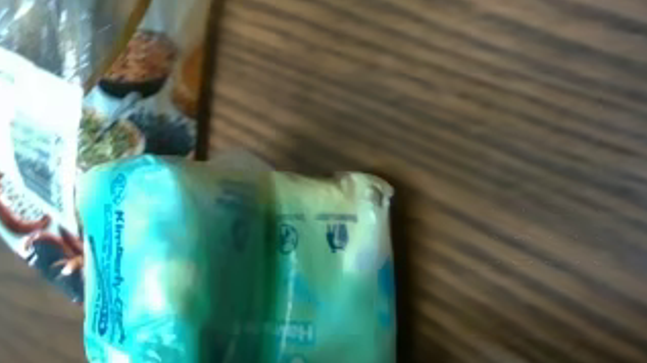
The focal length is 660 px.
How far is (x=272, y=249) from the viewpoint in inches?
3.84

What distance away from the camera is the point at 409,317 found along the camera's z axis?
117 mm

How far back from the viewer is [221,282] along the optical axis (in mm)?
89

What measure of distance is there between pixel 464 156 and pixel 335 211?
21mm

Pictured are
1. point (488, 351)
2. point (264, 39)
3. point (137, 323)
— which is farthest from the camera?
point (264, 39)

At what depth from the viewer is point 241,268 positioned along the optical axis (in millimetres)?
93

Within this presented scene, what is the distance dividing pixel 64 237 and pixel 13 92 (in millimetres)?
40

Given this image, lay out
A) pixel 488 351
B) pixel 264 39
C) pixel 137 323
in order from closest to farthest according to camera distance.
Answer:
pixel 137 323
pixel 488 351
pixel 264 39

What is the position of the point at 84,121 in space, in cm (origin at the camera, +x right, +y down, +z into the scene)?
(-4.7, -1.2, 12.4)

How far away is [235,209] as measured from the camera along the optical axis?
9.2 centimetres

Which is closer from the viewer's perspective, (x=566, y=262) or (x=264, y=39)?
(x=566, y=262)

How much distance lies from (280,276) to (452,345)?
3.3 cm

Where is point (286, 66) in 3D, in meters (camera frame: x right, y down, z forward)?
(-0.007, -0.022, 0.127)

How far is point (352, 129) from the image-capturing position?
11.9 centimetres

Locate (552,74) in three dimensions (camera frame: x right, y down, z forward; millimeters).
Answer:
(30, -15, 96)

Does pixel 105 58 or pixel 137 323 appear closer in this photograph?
pixel 137 323

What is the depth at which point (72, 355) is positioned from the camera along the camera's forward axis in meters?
0.202

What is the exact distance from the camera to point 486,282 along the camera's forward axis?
10.7cm

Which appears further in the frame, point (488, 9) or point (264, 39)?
point (264, 39)

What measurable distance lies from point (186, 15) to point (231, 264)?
2.26 inches

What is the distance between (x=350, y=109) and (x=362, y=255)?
0.096 ft

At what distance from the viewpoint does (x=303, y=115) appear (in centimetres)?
12.6

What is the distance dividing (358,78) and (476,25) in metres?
0.023
